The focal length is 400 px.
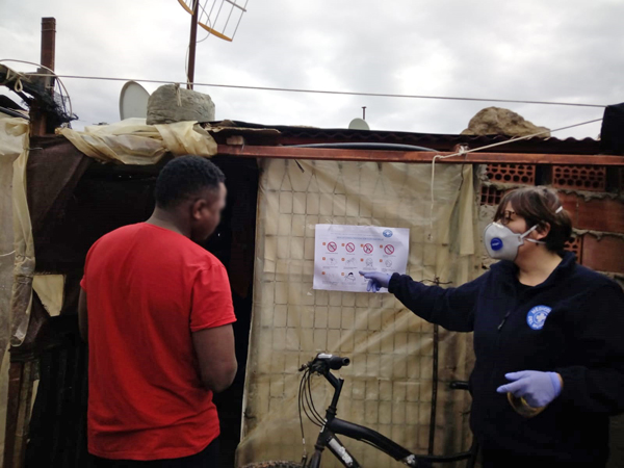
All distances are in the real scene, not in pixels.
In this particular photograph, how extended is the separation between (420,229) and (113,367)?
257 centimetres

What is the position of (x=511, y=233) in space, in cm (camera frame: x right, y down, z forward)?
(106, 0, 215)

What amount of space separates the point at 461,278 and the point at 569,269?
1.45 meters

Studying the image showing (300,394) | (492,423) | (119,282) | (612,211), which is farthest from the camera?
(612,211)

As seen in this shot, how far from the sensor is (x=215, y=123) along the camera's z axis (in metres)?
3.54

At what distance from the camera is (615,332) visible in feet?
5.89

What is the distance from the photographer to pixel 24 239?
3164 millimetres

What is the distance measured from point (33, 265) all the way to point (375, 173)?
2.88m

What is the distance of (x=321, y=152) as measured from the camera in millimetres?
3291

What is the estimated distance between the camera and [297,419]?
3404 millimetres

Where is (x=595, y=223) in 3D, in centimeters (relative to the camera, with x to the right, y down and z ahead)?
(261, -10, 372)

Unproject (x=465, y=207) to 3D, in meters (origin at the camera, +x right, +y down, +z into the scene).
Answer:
(1.30, -0.23, 3.42)

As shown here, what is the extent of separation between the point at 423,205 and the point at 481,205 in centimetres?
55

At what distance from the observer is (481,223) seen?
11.6 ft

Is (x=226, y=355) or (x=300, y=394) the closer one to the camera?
(x=226, y=355)

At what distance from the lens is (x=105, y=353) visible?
1713 millimetres

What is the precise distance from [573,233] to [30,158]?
4711 mm

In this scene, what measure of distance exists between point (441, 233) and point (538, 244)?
4.40 feet

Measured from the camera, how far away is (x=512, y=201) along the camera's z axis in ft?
7.29

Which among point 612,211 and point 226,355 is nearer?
point 226,355

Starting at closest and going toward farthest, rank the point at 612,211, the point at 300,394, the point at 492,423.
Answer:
the point at 492,423, the point at 300,394, the point at 612,211

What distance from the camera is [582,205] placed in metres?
3.75

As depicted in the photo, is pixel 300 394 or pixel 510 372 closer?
pixel 510 372
